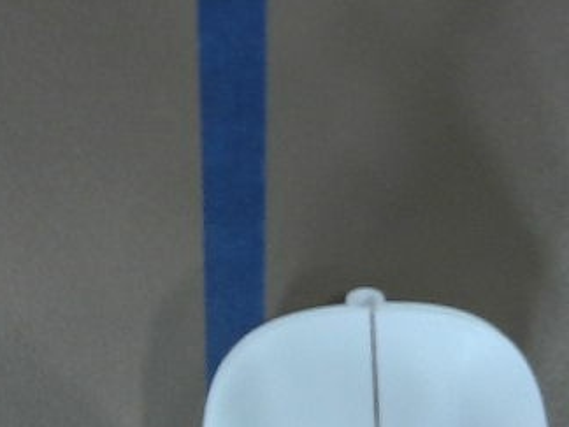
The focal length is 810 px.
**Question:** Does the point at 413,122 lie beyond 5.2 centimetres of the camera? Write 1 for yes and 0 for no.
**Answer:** 1

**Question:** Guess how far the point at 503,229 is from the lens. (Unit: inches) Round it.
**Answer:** 5 inches

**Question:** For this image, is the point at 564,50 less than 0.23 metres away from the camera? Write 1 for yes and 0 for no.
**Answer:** 1

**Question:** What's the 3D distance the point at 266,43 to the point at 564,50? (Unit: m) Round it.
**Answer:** 0.04 metres

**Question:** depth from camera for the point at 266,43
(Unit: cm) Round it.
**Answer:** 12 centimetres

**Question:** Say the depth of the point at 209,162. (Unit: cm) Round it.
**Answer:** 13 centimetres

